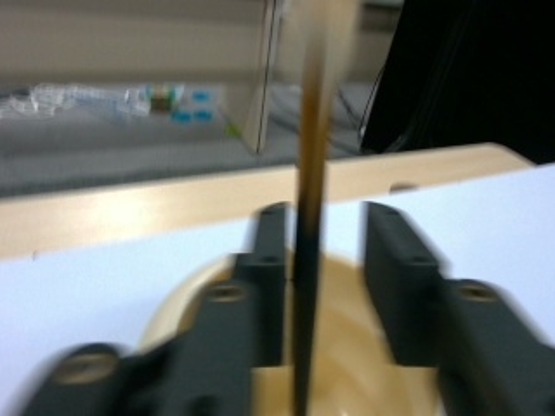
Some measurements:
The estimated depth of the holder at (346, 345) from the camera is 6.2 inches.
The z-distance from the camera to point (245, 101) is 68.7 inches.
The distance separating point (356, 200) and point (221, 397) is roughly 13.8 inches.
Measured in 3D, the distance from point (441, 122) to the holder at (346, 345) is 51.9 inches.
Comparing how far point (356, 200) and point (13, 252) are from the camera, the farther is point (356, 200).
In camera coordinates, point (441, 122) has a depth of 51.2 inches.
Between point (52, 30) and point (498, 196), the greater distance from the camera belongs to point (52, 30).
